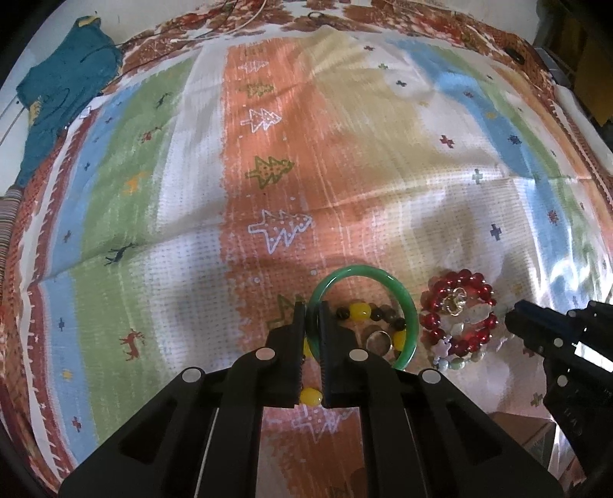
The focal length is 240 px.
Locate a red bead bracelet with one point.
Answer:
(458, 278)

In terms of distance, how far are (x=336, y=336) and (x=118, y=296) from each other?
17.7 cm

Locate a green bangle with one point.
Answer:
(387,277)

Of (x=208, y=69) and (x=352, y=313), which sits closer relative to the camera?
(x=352, y=313)

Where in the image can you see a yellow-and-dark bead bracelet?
(359, 312)

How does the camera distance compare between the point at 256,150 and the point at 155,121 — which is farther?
the point at 155,121

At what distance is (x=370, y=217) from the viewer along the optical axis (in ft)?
0.55

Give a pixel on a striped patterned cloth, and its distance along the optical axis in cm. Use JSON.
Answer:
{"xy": [268, 161], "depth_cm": 19.4}

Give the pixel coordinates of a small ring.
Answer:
[377, 340]

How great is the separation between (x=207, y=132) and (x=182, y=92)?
0.409 feet

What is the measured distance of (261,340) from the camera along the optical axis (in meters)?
0.14

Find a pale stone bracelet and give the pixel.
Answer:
(448,354)

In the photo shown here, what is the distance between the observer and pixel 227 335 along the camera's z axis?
0.461ft

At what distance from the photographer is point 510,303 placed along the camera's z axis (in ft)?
0.48

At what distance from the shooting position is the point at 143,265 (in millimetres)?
145

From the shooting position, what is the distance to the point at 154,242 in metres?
0.15

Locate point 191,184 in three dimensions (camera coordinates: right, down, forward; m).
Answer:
(-0.107, -0.061, 0.185)

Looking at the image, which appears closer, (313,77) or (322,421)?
(322,421)

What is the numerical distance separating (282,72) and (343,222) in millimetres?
240

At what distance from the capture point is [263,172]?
0.625ft

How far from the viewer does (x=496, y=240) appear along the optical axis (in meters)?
0.17

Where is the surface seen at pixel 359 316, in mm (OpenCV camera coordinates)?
(32, 42, 149)

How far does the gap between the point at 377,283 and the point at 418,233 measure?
0.05 meters
